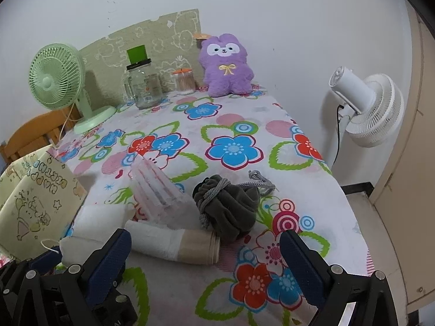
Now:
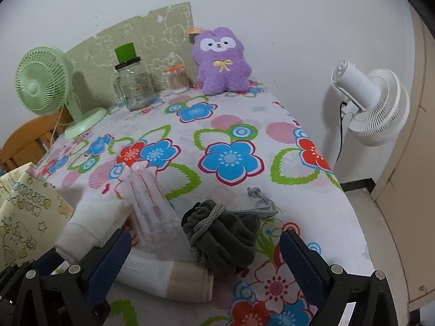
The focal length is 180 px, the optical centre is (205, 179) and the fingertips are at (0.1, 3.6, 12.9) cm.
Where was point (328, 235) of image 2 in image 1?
[320, 211]
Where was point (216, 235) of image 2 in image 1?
[223, 202]
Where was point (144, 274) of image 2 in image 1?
[156, 240]
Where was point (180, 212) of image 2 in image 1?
[189, 191]
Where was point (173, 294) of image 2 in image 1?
[183, 257]
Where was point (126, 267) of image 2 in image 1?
[139, 234]
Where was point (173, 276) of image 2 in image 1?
[184, 240]
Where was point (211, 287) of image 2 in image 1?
[218, 250]
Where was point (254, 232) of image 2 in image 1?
[255, 200]
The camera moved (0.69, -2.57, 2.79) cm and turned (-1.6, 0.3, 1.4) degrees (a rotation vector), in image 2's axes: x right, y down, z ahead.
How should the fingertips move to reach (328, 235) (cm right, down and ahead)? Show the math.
Match in image 1: (320, 211)
Lens distortion: too large to triangulate
Depth by eye: about 13.1 cm
Right of the camera: about 11.4 cm
Down from the camera: about 5.1 cm
From the fingertips = (right, down, depth) - fingertips = (11.4, 5.1, 13.1) - (0.1, 3.6, 12.9) = (11.3, 1.5, 0.2) cm
Between the fingers? no
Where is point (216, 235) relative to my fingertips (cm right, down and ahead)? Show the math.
Match in image 1: (223, 202)
Lens distortion: small
With the camera's turn undone = (223, 202) rotated by (1.6, -0.3, -1.4) degrees = (222, 196)
Shift in y = 196 - 235 = -39 px
Pixels from centre = 196 - 179 = 17 px
Depth = (focal length * move down - pixels from centre * move ahead) / shift = (180 * (-2.57) - 17 * 2.79) / (-39) = (-462.6 - 47.43) / (-39) = -510.03 / (-39) = 13.1 cm
Right of the camera: about 0.9 cm
Down from the camera: about 4.2 cm
From the fingertips = (right, down, depth) - fingertips = (0.9, 4.2, 13.1) - (0.1, 3.6, 12.9) = (0.8, 0.6, 0.2) cm
Between the fingers? yes
